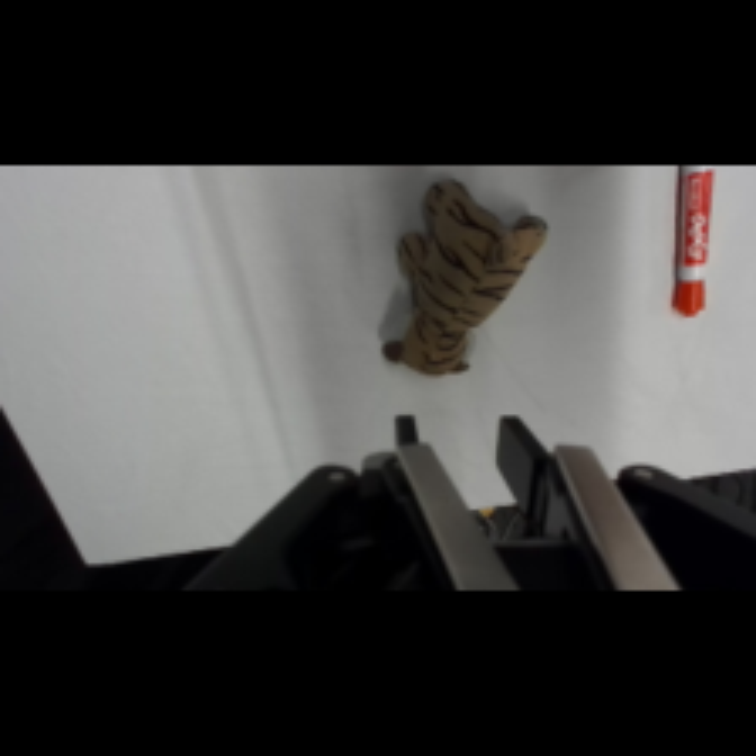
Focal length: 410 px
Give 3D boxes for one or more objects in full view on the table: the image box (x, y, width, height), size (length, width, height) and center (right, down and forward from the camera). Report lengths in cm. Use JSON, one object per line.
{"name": "red marker", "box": [675, 165, 41, 152], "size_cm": [10.9, 2.0, 1.6], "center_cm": [24.2, -10.5, 31.7]}
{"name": "brown striped plush toy", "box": [385, 182, 162, 193], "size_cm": [14.1, 9.1, 3.2], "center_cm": [5.5, -7.0, 32.4]}

